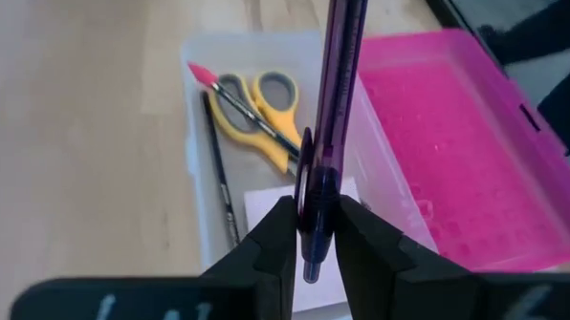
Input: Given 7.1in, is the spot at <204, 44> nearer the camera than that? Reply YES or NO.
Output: NO.
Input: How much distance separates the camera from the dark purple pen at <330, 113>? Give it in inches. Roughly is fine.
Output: Approx. 4in.
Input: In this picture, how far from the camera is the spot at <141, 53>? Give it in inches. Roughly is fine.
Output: Approx. 11in.
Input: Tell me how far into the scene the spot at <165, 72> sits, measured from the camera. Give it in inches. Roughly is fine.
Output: Approx. 10in.
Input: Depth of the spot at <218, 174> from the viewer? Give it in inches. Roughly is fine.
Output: Approx. 9in.
